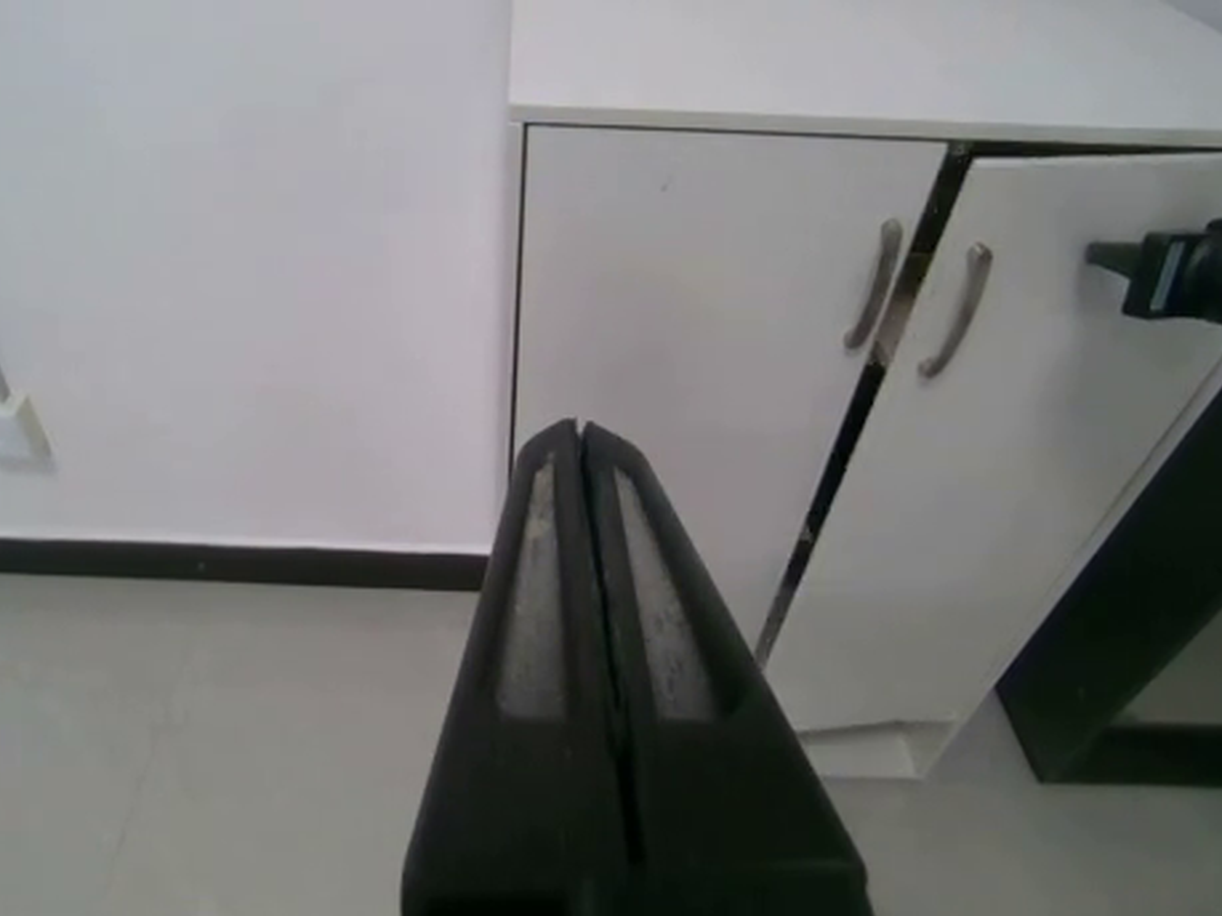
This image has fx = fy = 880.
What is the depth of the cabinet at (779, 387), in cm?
59.1
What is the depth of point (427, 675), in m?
1.07
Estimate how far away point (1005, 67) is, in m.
0.52
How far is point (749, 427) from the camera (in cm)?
61.5
